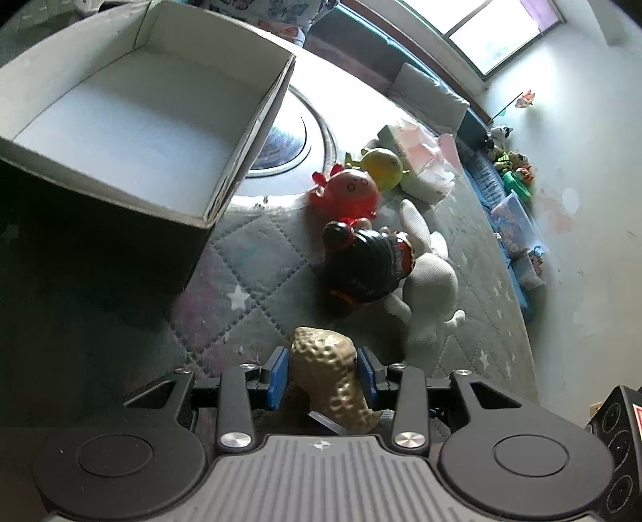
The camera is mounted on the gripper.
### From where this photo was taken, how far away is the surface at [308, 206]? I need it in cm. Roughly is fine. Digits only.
26

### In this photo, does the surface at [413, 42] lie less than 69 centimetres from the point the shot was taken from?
nope

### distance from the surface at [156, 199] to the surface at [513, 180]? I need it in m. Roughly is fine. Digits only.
2.20

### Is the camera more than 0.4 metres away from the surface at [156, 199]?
nope

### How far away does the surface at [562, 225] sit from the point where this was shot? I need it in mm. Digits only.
1542

